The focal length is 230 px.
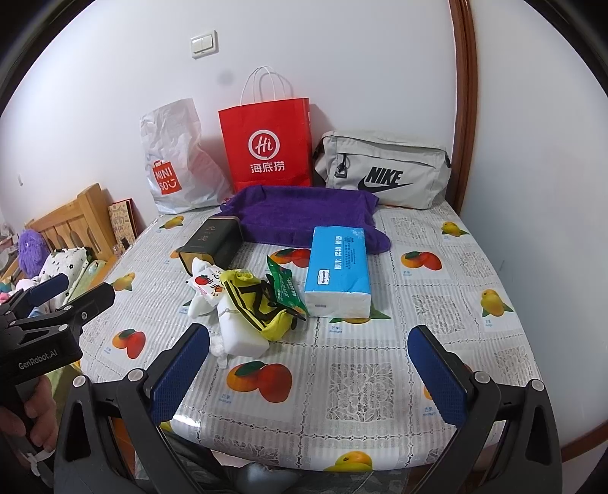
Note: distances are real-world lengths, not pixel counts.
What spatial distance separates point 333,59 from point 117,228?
1.084 metres

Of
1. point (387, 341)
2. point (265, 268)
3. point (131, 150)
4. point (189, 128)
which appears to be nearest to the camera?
point (387, 341)

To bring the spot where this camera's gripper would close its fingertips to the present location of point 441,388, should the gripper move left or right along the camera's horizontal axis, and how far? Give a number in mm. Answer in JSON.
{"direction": "right", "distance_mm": 50}

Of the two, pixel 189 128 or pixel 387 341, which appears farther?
pixel 189 128

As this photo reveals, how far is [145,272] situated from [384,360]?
1.634 ft

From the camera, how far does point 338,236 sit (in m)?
0.380

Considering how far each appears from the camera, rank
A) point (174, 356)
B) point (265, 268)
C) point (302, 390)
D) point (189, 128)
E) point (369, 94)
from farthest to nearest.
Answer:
point (369, 94), point (189, 128), point (265, 268), point (302, 390), point (174, 356)

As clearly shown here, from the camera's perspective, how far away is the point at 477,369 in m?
0.234

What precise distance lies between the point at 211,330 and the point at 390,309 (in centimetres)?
26.9

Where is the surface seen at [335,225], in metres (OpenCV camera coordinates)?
(0.057, -0.074, 0.509)

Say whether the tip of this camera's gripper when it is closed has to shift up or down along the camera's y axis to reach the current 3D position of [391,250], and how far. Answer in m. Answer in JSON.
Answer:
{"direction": "up", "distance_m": 0.052}

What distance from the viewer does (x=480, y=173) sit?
1.795 ft

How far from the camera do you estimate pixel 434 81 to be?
0.489 meters

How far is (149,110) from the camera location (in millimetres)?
558

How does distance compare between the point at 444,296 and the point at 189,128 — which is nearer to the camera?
the point at 444,296

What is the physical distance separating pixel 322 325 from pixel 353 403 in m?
0.121

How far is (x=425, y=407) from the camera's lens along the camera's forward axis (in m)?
0.208

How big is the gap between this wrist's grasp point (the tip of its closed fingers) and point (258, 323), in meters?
0.154

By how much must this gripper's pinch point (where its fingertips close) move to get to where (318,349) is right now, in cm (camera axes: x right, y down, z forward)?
(1.1, 8.2, 15.9)

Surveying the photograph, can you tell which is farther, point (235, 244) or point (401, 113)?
point (401, 113)

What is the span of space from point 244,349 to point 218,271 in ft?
0.452

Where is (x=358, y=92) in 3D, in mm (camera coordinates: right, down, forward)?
(146, -489, 550)

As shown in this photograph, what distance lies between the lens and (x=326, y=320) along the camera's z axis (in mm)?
325

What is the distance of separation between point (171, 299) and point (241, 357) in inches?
7.45

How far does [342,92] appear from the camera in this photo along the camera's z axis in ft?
1.822

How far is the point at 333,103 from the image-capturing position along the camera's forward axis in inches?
22.79

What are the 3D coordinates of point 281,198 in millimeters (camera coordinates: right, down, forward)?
(-74, -165, 620)
